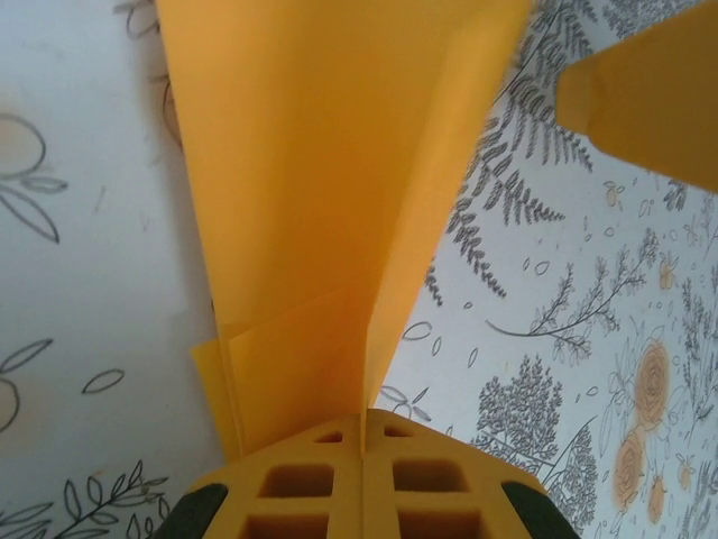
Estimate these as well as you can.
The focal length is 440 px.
end effector move to the plane @ 325,202 (L/R, U/D, F/B) (inches): left 0.3, then up 1.8, then forward 0.7
